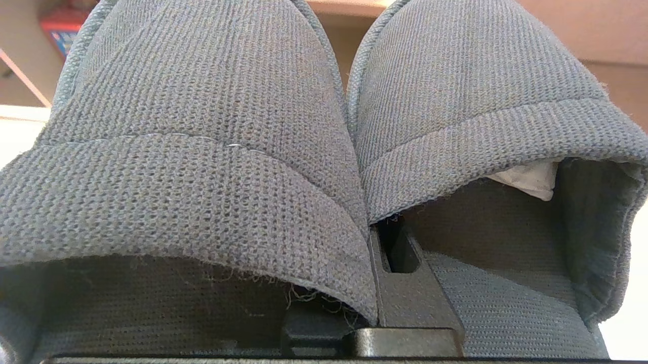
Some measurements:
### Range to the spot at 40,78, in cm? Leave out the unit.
72.1

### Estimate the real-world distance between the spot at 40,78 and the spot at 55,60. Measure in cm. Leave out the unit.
5.7

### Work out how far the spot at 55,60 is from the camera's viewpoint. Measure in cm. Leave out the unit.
74.7

